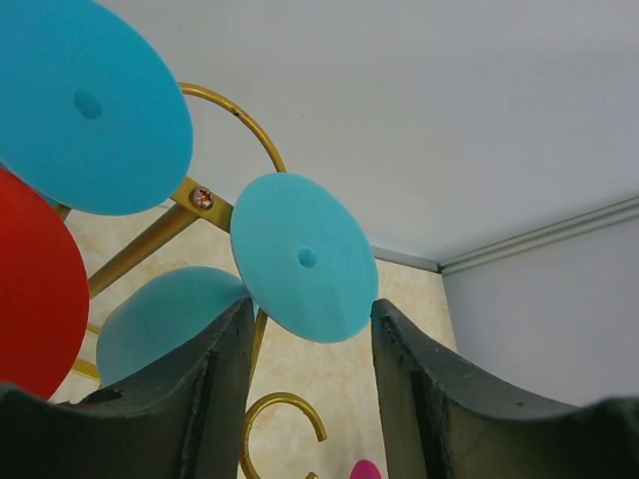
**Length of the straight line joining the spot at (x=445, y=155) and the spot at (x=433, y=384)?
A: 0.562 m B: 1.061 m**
A

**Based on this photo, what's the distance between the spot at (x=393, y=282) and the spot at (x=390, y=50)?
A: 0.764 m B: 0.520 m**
B

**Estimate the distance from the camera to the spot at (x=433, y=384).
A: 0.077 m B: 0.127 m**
A

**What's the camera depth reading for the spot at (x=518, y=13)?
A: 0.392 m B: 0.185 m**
A

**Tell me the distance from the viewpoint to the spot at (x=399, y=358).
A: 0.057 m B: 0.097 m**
B

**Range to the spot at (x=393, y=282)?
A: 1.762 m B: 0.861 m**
B

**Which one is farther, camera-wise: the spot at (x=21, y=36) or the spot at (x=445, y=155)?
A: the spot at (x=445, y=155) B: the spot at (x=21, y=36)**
A

